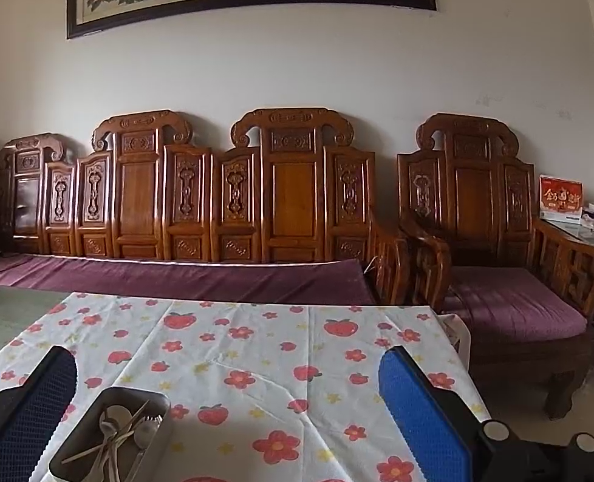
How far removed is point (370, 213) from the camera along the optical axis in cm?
153.0

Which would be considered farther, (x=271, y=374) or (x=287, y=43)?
(x=287, y=43)

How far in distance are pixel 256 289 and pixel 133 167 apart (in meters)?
0.847

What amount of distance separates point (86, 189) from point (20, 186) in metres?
0.476

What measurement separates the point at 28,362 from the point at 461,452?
842 mm

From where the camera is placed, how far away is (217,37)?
148.4 centimetres

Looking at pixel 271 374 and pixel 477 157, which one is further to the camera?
pixel 477 157

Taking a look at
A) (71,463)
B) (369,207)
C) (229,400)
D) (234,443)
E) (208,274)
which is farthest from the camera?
(369,207)

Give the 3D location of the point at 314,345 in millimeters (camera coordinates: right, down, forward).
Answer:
(42, 220, 773)

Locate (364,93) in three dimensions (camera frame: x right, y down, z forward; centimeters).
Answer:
(31.4, -63.5, 153.2)

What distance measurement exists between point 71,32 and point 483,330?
220.1 centimetres

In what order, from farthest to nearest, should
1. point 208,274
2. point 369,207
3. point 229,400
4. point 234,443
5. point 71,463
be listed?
1. point 369,207
2. point 208,274
3. point 229,400
4. point 234,443
5. point 71,463

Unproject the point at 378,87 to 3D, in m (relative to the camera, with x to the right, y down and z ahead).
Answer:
(0.379, -0.666, 1.522)

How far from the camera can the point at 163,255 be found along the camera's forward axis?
1.600 m

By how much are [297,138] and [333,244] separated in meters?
0.467

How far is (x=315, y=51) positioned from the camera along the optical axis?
58.72 inches

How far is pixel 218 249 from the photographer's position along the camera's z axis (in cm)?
158.9

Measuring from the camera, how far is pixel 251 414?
1.851ft

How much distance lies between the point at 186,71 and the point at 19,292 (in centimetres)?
118.1

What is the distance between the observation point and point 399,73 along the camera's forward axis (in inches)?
59.03

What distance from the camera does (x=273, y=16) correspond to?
1.453 metres

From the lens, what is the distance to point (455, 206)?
153.5 centimetres
